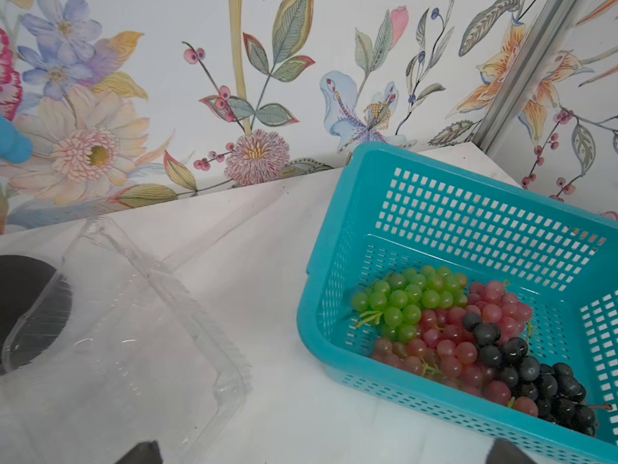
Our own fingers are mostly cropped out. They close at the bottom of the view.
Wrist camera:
finger-to-teal basket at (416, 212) gap: 34.7 centimeters
